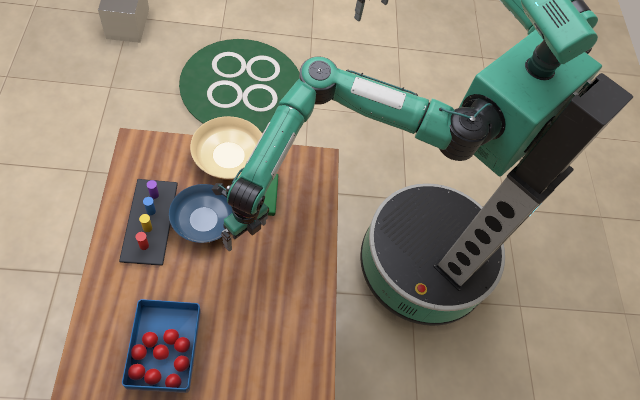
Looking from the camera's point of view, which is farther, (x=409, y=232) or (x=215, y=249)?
(x=409, y=232)

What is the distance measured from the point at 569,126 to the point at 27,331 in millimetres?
2067

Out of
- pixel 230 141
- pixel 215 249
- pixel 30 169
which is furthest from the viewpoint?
pixel 30 169

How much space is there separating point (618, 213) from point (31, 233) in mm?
2782

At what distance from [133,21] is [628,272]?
2737mm

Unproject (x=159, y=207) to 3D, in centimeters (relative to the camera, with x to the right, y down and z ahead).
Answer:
(-46.9, 2.2, 163.8)

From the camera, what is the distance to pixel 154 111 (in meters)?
2.783

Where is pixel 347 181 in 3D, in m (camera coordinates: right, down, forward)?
(0.134, -0.090, 2.725)

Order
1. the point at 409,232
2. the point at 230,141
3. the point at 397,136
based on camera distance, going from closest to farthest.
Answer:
the point at 230,141 < the point at 409,232 < the point at 397,136

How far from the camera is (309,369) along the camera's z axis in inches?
58.11

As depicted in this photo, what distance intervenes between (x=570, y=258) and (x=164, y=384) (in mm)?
2035

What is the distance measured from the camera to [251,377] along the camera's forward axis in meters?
1.448

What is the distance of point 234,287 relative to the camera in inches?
61.40

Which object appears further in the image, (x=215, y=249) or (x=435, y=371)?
(x=435, y=371)

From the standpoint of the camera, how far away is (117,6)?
2.824 m

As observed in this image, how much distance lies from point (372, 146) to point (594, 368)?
1.423m

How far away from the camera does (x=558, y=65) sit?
1409 millimetres

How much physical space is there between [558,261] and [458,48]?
1.364m

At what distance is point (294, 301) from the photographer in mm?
1561

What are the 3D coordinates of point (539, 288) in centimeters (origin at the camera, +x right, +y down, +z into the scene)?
(100.8, 40.7, 257.2)

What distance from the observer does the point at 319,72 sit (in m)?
1.418

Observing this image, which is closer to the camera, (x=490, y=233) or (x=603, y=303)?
(x=490, y=233)

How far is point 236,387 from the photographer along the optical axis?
4.695ft
